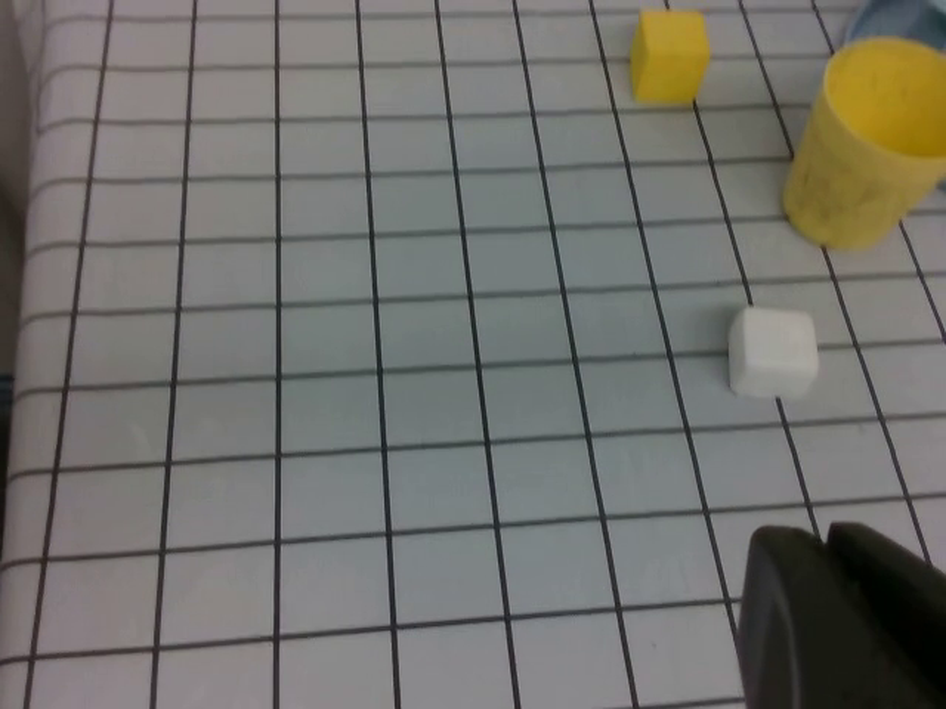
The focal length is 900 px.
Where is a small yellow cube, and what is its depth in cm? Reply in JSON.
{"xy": [671, 45], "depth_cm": 62.0}
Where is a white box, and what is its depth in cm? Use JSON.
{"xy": [773, 343], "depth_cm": 51.3}
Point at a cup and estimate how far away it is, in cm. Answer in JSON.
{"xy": [872, 151], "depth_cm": 51.1}
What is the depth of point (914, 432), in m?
0.524
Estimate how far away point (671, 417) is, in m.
0.517
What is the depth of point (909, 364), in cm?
54.8
